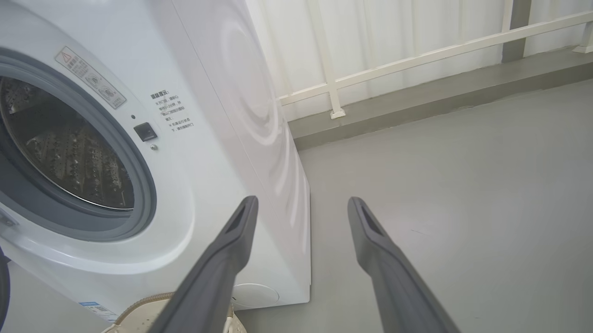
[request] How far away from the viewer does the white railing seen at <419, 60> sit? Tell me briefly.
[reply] Close to 40.4 in.
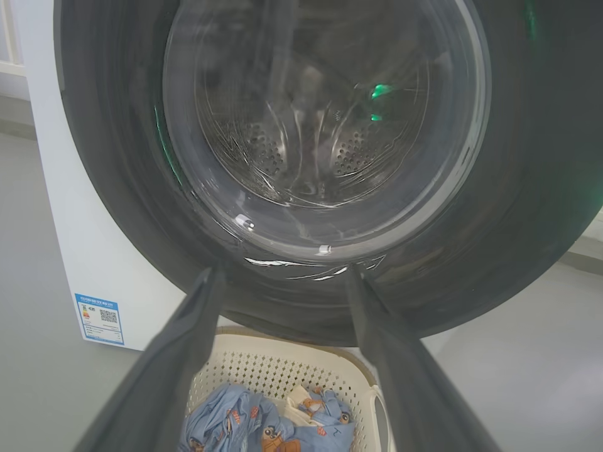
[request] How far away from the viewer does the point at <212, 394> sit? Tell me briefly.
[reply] Close to 17.9 in.
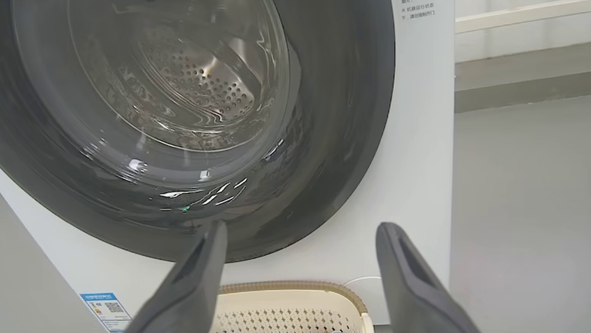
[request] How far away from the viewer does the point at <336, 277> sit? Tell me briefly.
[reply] Close to 21.2 in.
